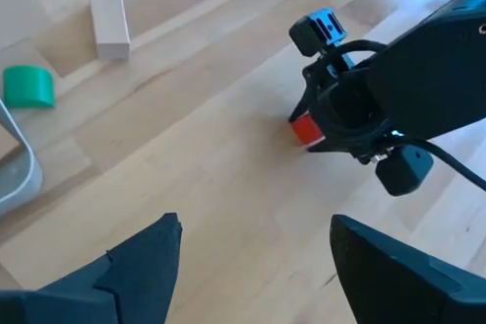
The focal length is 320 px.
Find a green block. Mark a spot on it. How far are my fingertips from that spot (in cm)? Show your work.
Where the fingertips would meet: at (252, 232), depth ~ 11.0 cm
Green block: at (28, 80), depth ~ 26.6 cm
Ahead = object depth - fingertip depth = 26.6 - 11.0 = 15.6 cm
Right of the fingertips ~ -17.4 cm
Down from the fingertips ~ -10.1 cm
Total distance = sqrt(ahead**2 + right**2 + down**2) = sqrt(15.6**2 + (-17.4)**2 + (-10.1)**2) = 25.5 cm
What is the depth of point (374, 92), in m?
0.194
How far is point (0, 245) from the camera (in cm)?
25.5
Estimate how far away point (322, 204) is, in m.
0.370
